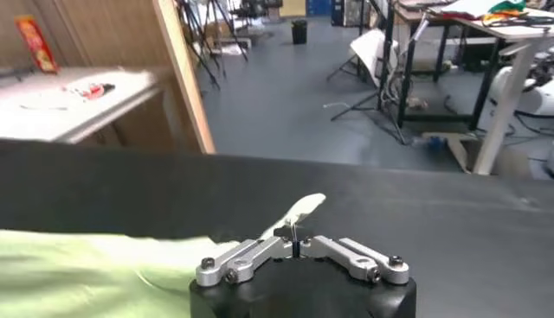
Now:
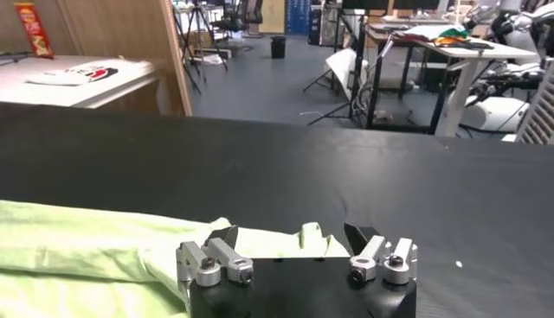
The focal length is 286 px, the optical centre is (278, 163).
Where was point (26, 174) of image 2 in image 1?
out of view
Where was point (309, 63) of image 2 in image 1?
[332, 47]
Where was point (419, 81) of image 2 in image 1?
[457, 60]
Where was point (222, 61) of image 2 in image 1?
[241, 52]
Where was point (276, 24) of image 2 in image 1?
[297, 6]
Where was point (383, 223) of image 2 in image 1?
out of view
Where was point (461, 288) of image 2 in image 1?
out of view
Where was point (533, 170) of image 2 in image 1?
out of view
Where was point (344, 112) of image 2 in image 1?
[372, 103]
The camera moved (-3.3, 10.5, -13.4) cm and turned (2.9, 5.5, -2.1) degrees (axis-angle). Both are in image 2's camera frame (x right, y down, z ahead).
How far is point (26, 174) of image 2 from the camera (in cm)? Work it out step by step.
Match in image 1: out of view, so can't triangulate
Depth by eye ≈ 45.1 cm
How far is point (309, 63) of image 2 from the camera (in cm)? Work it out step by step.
Match in image 1: (332, 47)
Lens distortion: small
Corrected for the turn = (332, 47) rotated by (-2.9, -5.5, 2.1) degrees = (307, 66)
Parallax in y = 66 − 63 = 3 px, too small to triangulate
Depth by eye ≈ 466.7 cm
